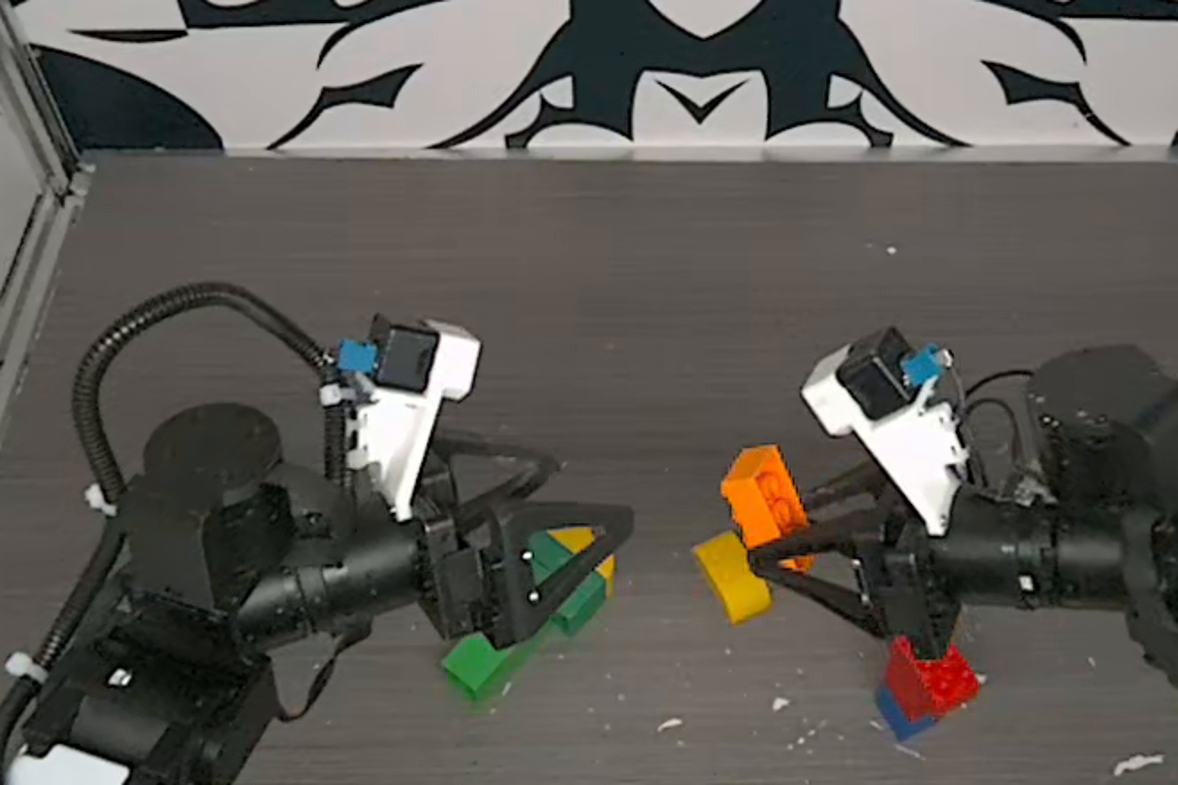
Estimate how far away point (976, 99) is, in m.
1.232
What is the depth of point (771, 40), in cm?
116.9
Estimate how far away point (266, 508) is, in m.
0.575
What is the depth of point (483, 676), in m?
0.894
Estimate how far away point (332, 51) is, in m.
1.182
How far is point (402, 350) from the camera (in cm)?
63.0
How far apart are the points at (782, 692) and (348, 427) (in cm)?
42.6
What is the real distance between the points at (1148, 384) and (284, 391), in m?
0.374
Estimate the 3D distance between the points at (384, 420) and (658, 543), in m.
0.381
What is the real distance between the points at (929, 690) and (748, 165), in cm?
55.4
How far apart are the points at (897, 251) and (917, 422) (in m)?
0.569
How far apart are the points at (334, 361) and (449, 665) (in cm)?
34.7
